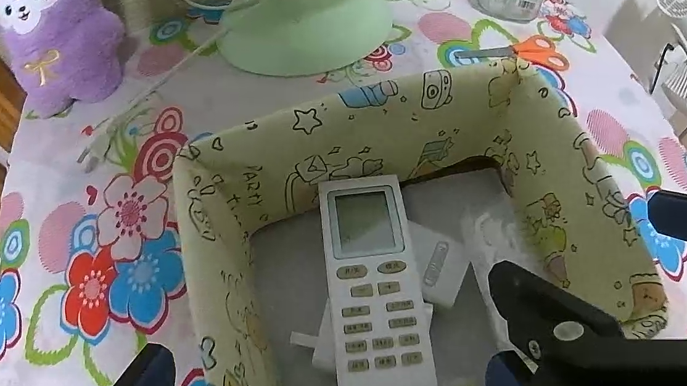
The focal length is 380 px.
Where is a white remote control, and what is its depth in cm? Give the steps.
Location: (383, 350)
Edges: (329, 299), (420, 288)
Size in pixels = sqrt((420 - 329)**2 + (299 - 288)**2) = 92 px
Real size ~ 4.3 cm
Distance = focal length * real size / size in pixels = 380 * 4.3 / 92 = 17.8 cm
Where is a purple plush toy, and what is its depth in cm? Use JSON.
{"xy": [61, 39], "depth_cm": 24.7}
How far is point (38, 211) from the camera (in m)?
0.276
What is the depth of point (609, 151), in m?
0.261
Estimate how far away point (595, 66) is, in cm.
30.2
